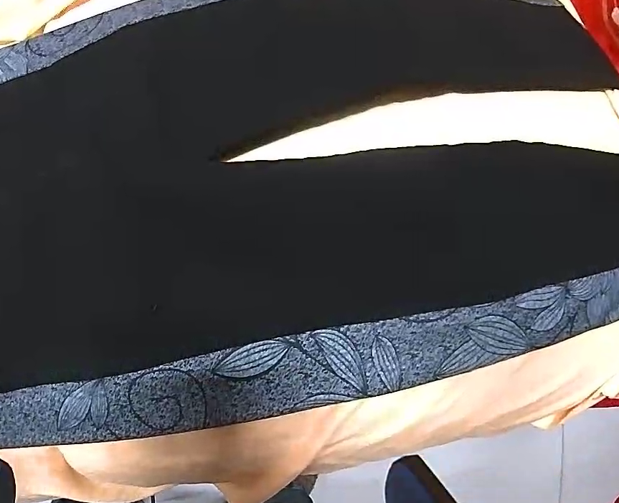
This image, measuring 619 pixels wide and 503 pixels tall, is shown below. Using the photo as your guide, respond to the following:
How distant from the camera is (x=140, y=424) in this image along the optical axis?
10.26 inches

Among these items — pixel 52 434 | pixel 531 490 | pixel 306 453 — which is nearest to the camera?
pixel 52 434

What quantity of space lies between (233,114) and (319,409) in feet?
0.709

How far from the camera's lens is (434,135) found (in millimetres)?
335

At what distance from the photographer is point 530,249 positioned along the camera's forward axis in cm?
31.1

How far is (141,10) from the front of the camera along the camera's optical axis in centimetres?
34.0

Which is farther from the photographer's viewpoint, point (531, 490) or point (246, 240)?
point (531, 490)

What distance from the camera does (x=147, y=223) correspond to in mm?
278

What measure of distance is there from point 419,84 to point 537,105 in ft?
0.446

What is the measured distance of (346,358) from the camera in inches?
11.07

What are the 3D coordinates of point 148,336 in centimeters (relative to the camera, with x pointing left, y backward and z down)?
(10.2, -26.3, 5.4)

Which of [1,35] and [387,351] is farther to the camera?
[1,35]

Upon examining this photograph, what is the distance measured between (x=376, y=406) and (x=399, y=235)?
4.71 inches

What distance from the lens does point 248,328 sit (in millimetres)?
274

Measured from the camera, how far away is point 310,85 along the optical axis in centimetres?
32.2

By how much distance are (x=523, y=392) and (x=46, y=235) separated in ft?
1.296

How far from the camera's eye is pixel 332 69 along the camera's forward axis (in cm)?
32.8

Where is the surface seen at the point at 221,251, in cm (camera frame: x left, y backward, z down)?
(5.6, -28.0, 0.0)

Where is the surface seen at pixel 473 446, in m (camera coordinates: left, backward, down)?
(-0.343, -0.770, 0.357)

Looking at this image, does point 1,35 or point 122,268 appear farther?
point 1,35

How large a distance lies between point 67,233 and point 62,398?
114 mm

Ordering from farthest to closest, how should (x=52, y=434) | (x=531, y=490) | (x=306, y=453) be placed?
1. (x=531, y=490)
2. (x=306, y=453)
3. (x=52, y=434)

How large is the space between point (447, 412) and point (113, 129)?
0.331 metres
